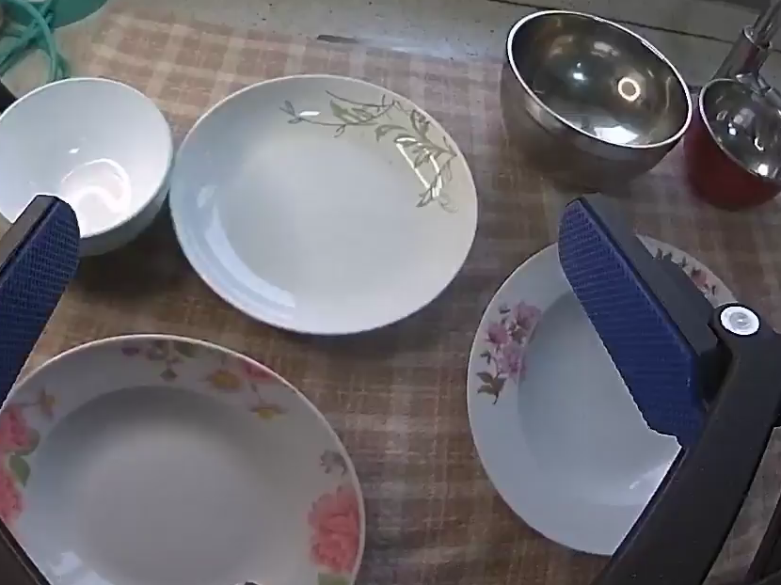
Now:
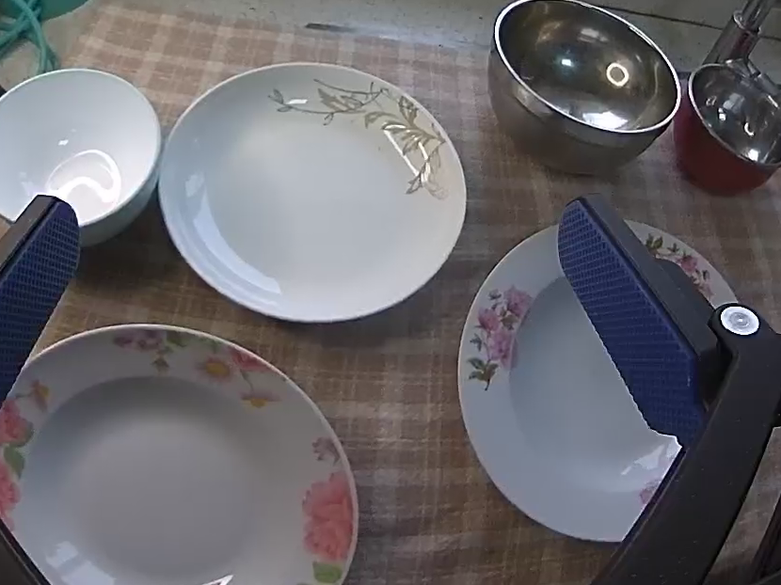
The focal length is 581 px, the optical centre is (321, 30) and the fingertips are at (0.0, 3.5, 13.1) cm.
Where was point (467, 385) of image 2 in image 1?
[476, 399]
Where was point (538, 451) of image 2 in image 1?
[546, 467]
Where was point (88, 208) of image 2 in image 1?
[97, 217]
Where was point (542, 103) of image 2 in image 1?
[553, 118]
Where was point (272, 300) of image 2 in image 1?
[282, 312]
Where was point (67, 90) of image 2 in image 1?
[77, 98]
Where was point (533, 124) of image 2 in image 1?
[544, 138]
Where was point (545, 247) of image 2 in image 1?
[553, 259]
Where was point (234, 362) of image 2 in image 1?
[243, 373]
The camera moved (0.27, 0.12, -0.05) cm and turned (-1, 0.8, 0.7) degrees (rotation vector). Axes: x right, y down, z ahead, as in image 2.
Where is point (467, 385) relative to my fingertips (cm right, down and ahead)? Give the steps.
Same point in image 1: (476, 399)
Lens distortion: too large to triangulate
Depth ~ 24.2 cm
Right of the camera ~ 7.2 cm
Down from the camera ~ 17.6 cm
From the fingertips = (right, down, depth) - fingertips = (7.2, 17.6, 24.2) - (0.0, 3.5, 13.1) = (7.2, 14.1, 11.1) cm
Between the fingers? no
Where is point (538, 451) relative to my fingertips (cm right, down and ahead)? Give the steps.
Same point in image 1: (546, 467)
Lens distortion: too large to triangulate
Depth ~ 22.3 cm
Right of the camera ~ 11.1 cm
Down from the camera ~ 21.5 cm
From the fingertips = (right, down, depth) - fingertips = (11.1, 21.5, 22.3) - (0.0, 3.5, 13.1) = (11.1, 18.0, 9.2) cm
Between the fingers? no
